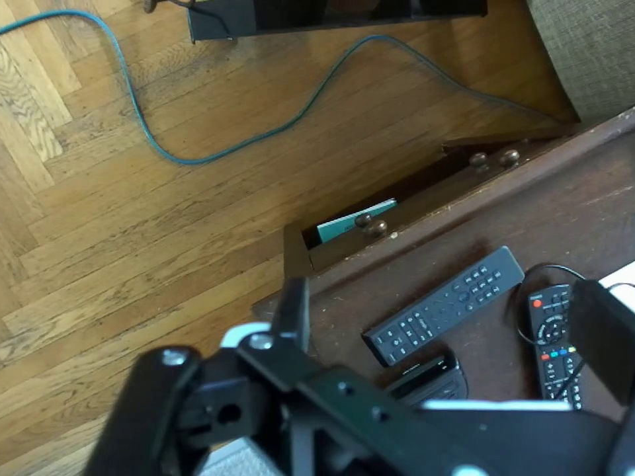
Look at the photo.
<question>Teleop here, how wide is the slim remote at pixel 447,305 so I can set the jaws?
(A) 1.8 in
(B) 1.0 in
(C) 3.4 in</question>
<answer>A</answer>
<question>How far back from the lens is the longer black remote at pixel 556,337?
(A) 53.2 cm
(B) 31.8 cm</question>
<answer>A</answer>
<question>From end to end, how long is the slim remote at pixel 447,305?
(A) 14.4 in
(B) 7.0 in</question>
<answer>B</answer>
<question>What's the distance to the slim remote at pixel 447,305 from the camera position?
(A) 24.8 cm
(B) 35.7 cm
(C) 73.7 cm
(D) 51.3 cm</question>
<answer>D</answer>
